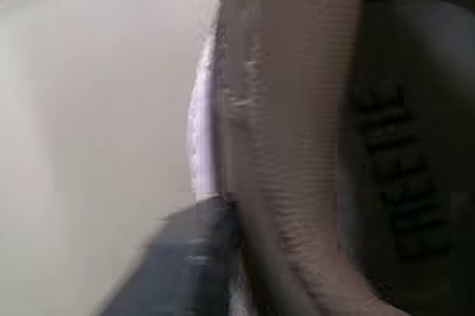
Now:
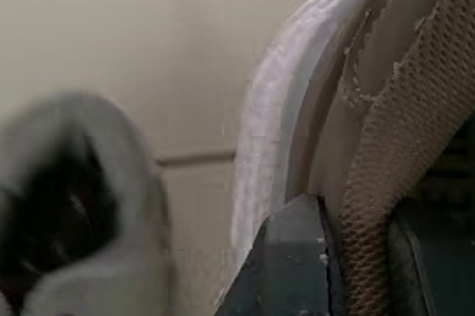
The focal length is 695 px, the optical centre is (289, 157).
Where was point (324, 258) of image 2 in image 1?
on the gripper
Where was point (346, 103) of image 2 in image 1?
on the gripper
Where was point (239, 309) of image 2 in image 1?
on the gripper
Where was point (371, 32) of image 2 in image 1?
on the gripper
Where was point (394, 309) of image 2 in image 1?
on the gripper
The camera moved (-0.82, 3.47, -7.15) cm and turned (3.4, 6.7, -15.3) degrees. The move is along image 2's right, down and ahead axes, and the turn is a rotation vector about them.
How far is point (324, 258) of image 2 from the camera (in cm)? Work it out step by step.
Same point in image 1: it moves with the camera, so can't triangulate
Depth ≈ 7.6 cm
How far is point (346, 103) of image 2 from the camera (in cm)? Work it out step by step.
Same point in image 1: it moves with the camera, so can't triangulate
Depth ≈ 8.6 cm
